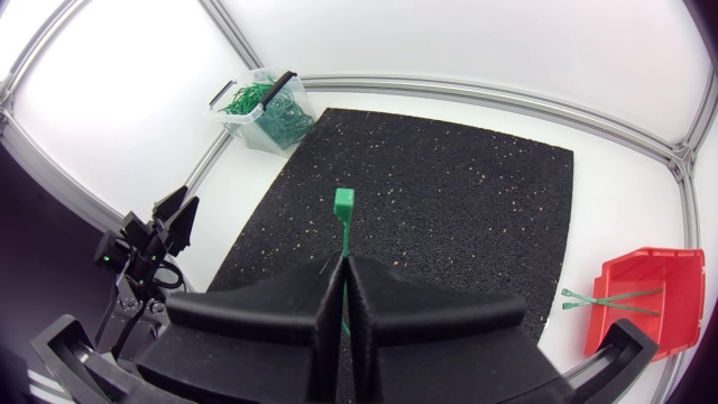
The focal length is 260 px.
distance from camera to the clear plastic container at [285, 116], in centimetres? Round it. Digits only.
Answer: 58
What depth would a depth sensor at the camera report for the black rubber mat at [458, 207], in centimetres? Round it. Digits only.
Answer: 39
